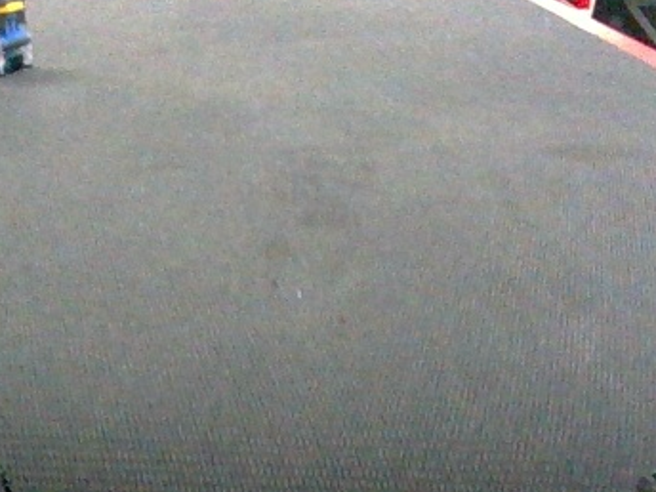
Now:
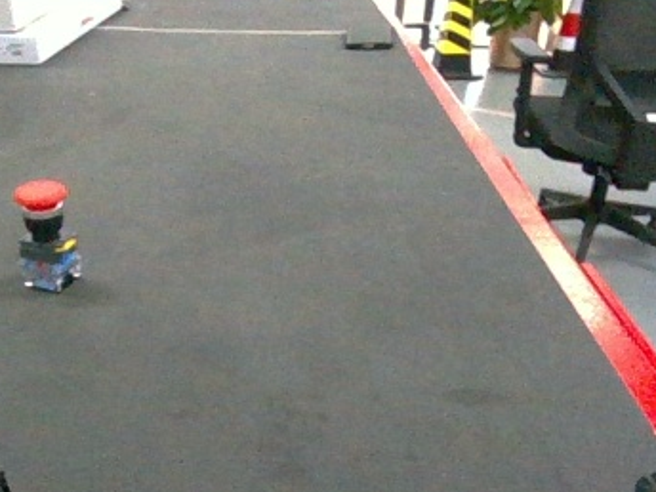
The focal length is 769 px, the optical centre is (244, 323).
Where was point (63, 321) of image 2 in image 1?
[3, 96]
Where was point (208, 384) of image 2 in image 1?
[200, 143]
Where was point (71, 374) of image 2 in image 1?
[4, 135]
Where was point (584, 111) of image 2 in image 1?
hidden
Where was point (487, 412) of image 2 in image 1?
[608, 168]
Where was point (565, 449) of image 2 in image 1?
out of view
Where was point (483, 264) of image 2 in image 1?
[558, 64]
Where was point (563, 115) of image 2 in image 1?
hidden
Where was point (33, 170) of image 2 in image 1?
out of view
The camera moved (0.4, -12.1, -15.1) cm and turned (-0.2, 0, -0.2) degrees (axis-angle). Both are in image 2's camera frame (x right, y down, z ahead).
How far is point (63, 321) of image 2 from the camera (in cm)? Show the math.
In image 1: (3, 96)
Lens distortion: small
With the camera's turn undone = (3, 96) rotated by (0.2, 0, 0.2) degrees = (4, 92)
Shift in y = 92 − 321 = -229 px
Pixels from centre = 92 − 323 = -231 px
Depth = (focal length × move down − pixels from centre × move ahead) ÷ shift = (769 × (-12.1) − (-231) × (-15.1)) ÷ (-229) = (-9304.9 − 3488.1) ÷ (-229) = -12793 ÷ (-229) = 55.9 cm
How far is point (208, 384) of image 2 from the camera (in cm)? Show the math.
In image 1: (200, 143)
Lens distortion: small
With the camera's turn undone = (200, 143) rotated by (0.2, 0, 0.2) degrees = (201, 140)
Shift in y = 140 − 384 = -244 px
Pixels from centre = 140 − 323 = -183 px
Depth = (focal length × move down − pixels from centre × move ahead) ÷ shift = (769 × (-12.1) − (-183) × (-15.1)) ÷ (-244) = (-9304.9 − 2763.3) ÷ (-244) = -12068.2 ÷ (-244) = 49.5 cm
